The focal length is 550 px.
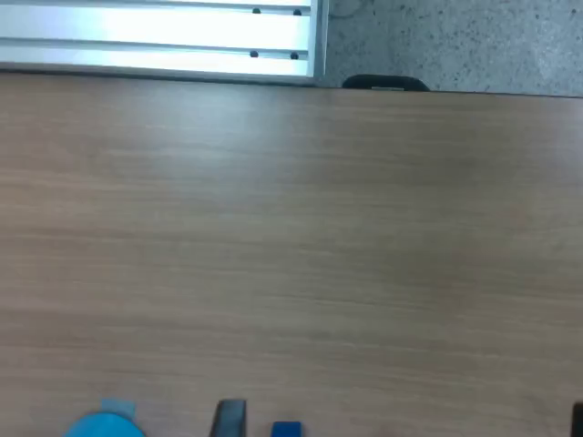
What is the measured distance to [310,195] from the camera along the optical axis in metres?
0.478

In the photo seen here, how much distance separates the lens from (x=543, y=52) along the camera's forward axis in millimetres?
1152

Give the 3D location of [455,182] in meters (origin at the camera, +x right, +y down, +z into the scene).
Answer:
(0.138, -0.032, 0.468)

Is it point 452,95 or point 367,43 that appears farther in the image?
point 367,43

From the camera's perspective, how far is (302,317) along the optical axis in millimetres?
496

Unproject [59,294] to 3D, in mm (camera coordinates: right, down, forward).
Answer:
(-209, 67, 507)

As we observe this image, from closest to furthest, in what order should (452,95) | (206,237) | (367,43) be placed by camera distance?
(452,95)
(206,237)
(367,43)

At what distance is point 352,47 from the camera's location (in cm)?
118.2

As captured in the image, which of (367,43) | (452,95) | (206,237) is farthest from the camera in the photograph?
(367,43)

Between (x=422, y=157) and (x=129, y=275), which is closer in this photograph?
(x=422, y=157)

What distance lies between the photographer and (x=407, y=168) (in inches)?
18.46

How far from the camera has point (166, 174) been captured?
483 mm

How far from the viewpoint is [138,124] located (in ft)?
1.569

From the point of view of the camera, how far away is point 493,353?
0.490m

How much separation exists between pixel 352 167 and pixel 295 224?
69 millimetres

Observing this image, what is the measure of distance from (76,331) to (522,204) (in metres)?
0.407

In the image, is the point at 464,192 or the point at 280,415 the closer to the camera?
the point at 464,192

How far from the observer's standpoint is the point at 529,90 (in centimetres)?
116.4

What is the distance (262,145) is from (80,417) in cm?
30.6

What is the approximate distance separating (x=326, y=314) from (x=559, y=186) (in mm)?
222

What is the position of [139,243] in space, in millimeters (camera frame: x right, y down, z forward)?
(-134, 21, 495)

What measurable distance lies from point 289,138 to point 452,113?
0.136m

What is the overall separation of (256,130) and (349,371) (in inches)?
9.04
